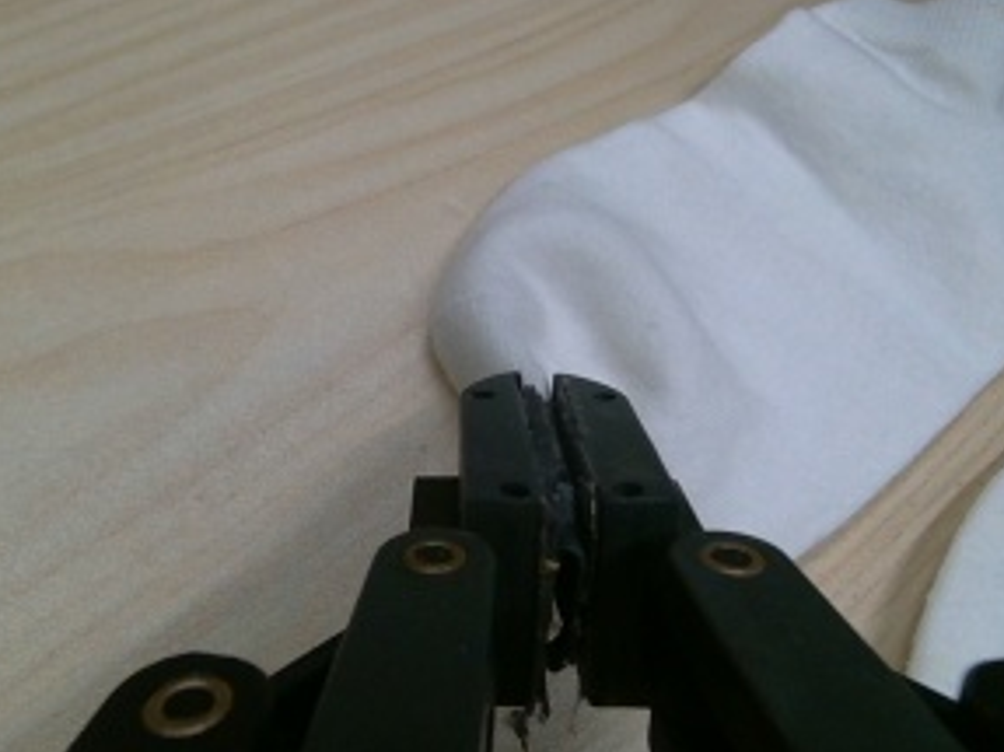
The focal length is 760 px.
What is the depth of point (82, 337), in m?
0.115
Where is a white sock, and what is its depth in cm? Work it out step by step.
Position in the image: (788, 257)
Edges: (693, 98), (940, 429)
Span in pixels = sqrt((940 - 693)**2 + (429 - 98)**2) = 413 px
Actual span ~ 8.1 cm
Depth = focal length * actual span / span in pixels = 760 * 8.1 / 413 = 14.9 cm
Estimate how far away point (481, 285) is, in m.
0.110
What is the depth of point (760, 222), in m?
0.141
